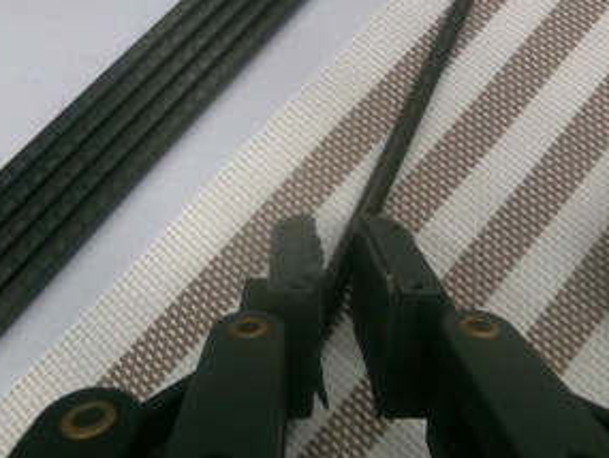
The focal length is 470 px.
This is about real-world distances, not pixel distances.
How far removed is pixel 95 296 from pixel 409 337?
79 mm

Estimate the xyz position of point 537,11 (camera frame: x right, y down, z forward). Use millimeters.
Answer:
(66, -62, 131)

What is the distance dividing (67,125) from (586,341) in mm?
140

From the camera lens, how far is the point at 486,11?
132 millimetres

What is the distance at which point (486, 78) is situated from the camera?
12.7 cm

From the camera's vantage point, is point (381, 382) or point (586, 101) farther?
point (586, 101)

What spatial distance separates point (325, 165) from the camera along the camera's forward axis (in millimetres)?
121

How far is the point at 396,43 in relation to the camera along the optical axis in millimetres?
129

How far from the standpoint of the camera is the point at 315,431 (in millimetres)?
106

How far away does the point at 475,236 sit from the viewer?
0.382 feet

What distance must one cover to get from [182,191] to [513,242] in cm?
8.4

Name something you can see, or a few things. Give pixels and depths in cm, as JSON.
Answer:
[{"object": "thin black chopstick", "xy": [422, 93], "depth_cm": 12.4}, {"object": "striped mat", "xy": [526, 178], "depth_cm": 12.0}]

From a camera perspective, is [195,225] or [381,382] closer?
[381,382]

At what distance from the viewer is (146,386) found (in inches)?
4.26

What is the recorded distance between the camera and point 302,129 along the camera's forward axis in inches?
4.86

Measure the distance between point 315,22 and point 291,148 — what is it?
3.9 cm

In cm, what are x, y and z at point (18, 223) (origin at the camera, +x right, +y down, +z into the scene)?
(-7.2, -0.1, 11.4)

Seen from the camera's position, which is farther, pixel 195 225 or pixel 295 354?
pixel 195 225
